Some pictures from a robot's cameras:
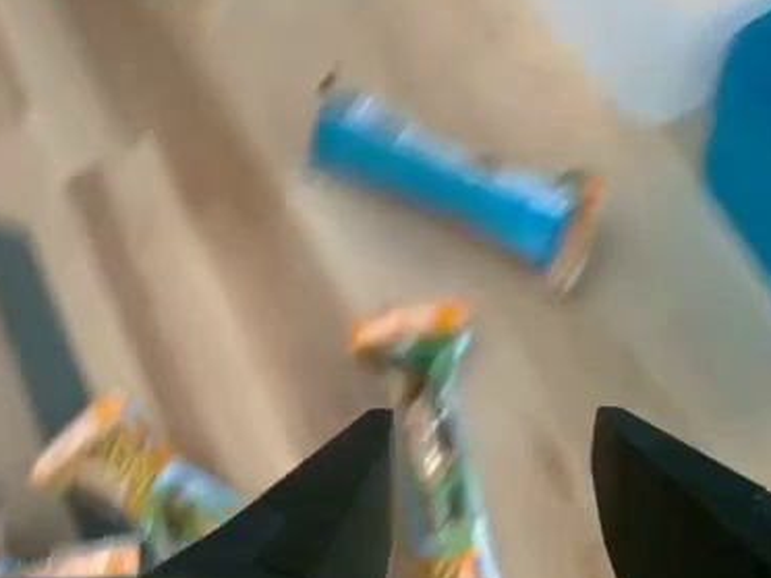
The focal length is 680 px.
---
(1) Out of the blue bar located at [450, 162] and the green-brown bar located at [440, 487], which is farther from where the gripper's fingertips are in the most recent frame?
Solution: blue bar
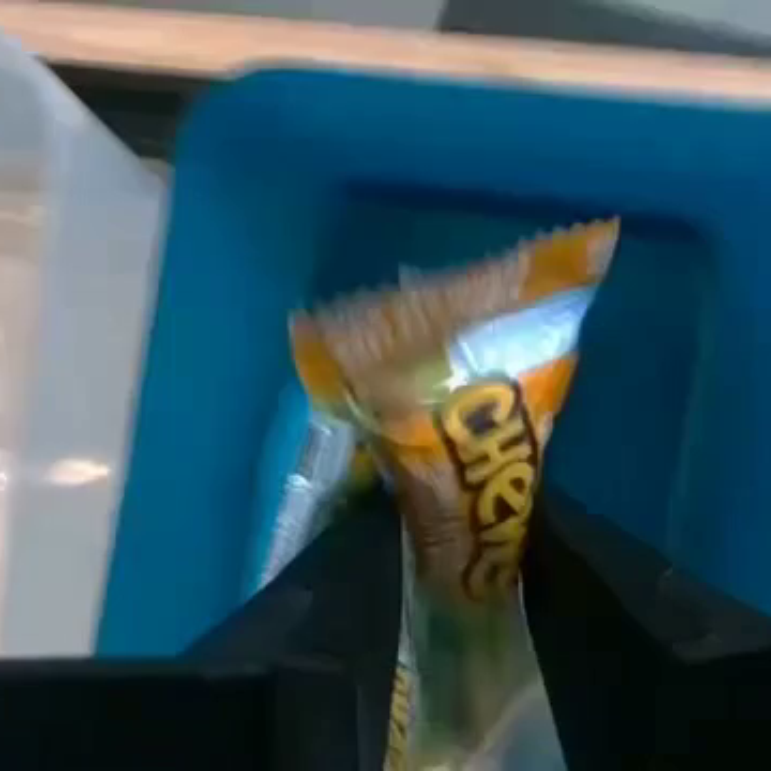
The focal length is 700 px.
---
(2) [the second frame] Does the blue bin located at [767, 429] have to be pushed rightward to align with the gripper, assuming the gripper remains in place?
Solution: No
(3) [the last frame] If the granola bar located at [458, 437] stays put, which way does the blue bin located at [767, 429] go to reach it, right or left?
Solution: left
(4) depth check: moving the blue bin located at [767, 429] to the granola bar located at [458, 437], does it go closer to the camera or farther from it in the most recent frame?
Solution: closer
